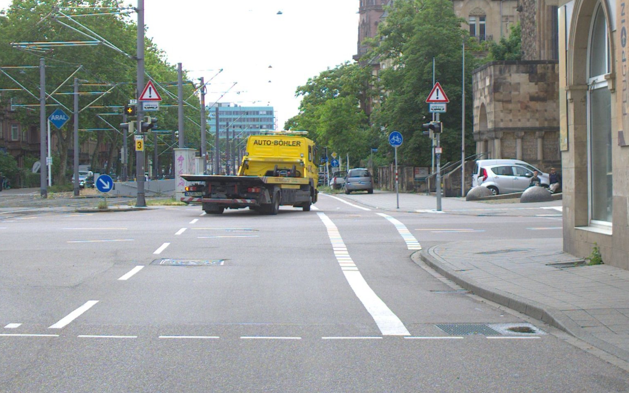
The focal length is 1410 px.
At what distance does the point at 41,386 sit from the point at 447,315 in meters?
6.17

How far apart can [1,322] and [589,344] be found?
18.1ft

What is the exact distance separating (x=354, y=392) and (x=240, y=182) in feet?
107

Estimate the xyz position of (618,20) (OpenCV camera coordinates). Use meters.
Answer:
(4.07, -2.34, 18.86)

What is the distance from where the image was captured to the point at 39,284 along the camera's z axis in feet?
58.4

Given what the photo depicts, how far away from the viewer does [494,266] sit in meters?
20.8

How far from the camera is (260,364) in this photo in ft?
34.6

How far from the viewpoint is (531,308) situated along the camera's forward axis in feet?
48.7

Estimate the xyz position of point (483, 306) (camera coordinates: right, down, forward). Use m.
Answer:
(1.89, 1.22, 15.78)

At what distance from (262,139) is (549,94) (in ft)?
89.0

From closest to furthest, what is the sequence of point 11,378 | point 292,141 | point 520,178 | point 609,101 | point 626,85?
point 11,378, point 626,85, point 609,101, point 292,141, point 520,178

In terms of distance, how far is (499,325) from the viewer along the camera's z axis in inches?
534

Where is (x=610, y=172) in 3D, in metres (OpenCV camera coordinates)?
(4.43, -0.36, 21.14)

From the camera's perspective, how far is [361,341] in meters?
12.2

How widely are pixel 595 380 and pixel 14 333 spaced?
207 inches

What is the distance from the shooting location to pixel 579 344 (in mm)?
12069

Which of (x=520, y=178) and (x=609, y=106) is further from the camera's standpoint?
(x=520, y=178)

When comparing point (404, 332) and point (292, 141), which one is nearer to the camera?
point (404, 332)

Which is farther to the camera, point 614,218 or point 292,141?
point 292,141

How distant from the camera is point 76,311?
14.5 meters

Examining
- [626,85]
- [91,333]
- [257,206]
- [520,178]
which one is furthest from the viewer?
[520,178]

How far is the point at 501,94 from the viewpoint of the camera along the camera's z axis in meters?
73.6

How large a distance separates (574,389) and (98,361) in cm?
355
